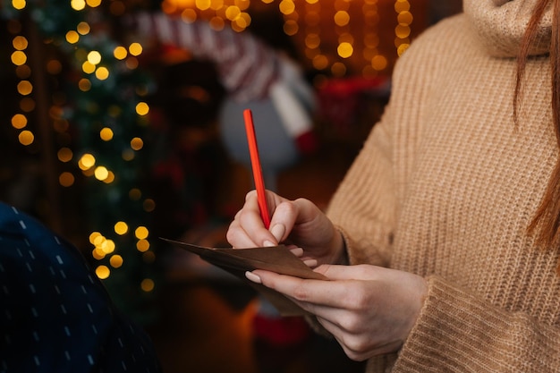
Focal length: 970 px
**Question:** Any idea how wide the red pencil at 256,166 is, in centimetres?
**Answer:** 0.7 cm.

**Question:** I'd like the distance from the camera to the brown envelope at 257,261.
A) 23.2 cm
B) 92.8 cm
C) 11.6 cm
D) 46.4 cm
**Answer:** B

